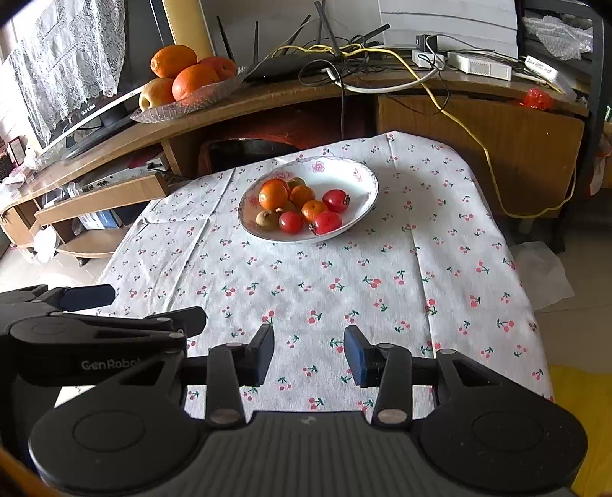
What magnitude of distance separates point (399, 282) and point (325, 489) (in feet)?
0.840

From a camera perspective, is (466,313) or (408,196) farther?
(408,196)

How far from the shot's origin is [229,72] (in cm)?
43.4

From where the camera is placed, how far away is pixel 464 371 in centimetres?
7.5

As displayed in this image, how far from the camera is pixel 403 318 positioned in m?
0.250

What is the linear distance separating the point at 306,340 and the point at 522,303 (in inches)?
8.57

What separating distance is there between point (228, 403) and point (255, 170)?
478 millimetres

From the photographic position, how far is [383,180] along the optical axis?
39.3 centimetres

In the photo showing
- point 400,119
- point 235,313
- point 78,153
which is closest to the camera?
point 235,313

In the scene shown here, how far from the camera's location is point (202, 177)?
0.516 m

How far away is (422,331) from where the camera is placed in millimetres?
237

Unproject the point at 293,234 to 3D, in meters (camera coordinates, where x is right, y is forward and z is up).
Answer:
(-0.017, 0.343, 0.038)

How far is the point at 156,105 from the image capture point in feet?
1.307

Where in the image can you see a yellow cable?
(493, 172)

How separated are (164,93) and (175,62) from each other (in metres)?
0.074

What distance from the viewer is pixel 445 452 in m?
0.042

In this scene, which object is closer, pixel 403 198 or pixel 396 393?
pixel 396 393

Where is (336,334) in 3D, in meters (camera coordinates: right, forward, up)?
(0.026, 0.255, -0.063)

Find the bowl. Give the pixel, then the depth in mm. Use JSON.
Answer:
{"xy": [367, 179], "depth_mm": 358}
